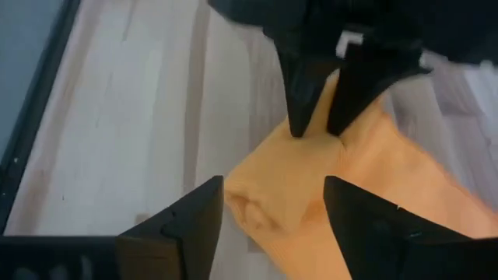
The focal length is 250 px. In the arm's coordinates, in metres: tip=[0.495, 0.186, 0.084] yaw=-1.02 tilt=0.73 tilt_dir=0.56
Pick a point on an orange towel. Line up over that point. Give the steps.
Orange towel: at (274, 185)
Spot straight below the gripper: (262, 207)
Gap right in the picture: about 0.009 m
Gap up in the picture: about 0.017 m
Picture right, in the arm's axes = (cos(yaw), sin(yaw)) = (cos(-1.02), sin(-1.02)) = (0.523, -0.852)
Picture up, in the arm's axes = (-sin(yaw), cos(yaw)) = (0.852, 0.523)
Move = gap right * picture right + gap up * picture up = 0.009 * (0.523, -0.852) + 0.017 * (0.852, 0.523) = (0.019, 0.001) m
Target = tip + move = (0.495, 0.186) + (0.019, 0.001) = (0.514, 0.187) m
Distance to move = sqrt(0.019^2 + 0.001^2) = 0.019 m
Lined up before the move (within 0.02 m)? 0.019 < 0.02, so yes
